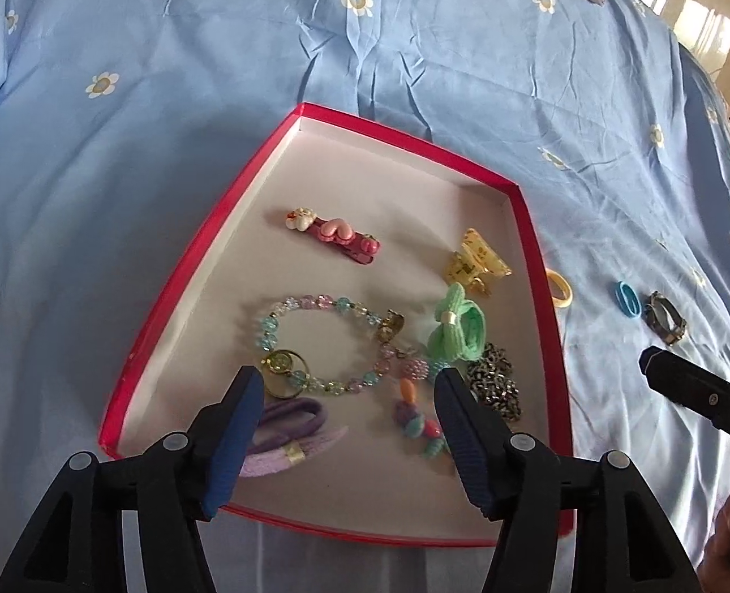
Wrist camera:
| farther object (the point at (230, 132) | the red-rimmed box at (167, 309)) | the point at (230, 132) |
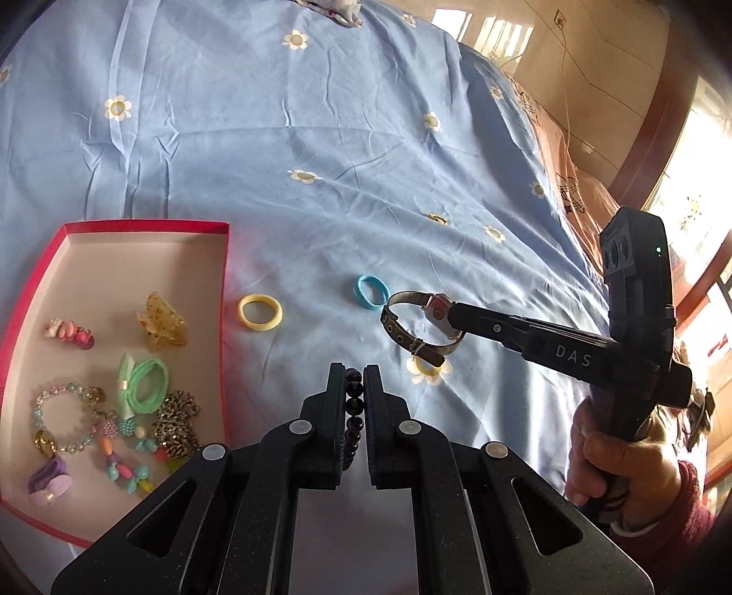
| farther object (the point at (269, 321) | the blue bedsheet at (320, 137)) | the blue bedsheet at (320, 137) |
